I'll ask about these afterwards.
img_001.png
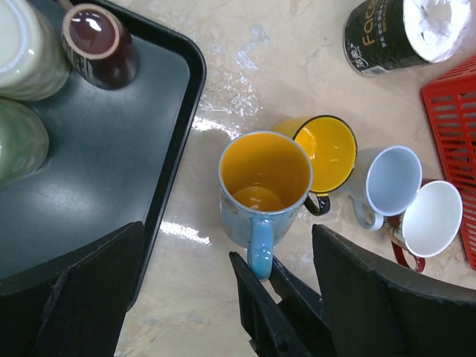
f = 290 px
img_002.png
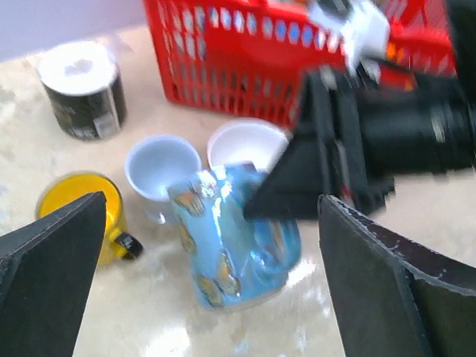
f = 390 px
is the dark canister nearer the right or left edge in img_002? Left
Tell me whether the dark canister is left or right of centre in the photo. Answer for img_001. Right
